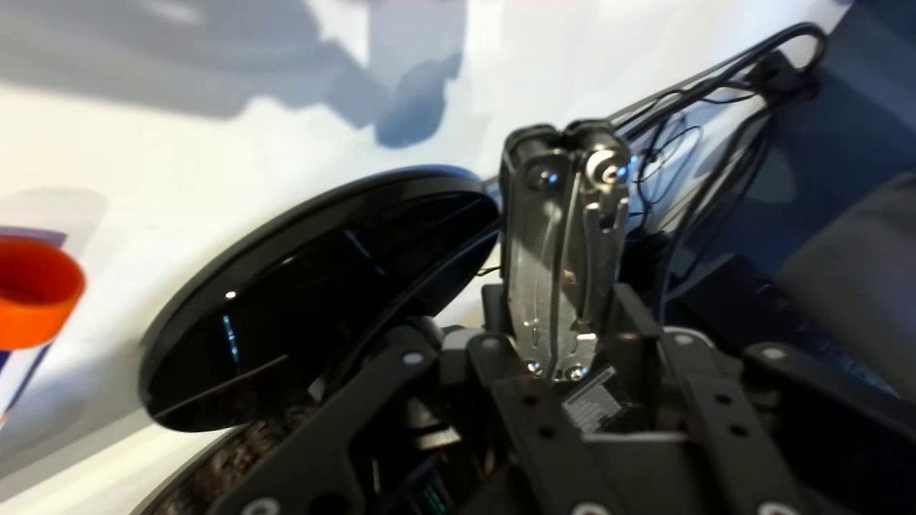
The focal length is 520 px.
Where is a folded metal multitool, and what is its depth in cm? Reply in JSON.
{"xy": [533, 249], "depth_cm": 14.7}
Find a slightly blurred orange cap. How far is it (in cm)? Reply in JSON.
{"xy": [42, 314], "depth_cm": 14.0}
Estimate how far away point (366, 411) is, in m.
0.10
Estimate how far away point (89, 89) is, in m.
0.13
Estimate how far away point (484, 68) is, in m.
0.21
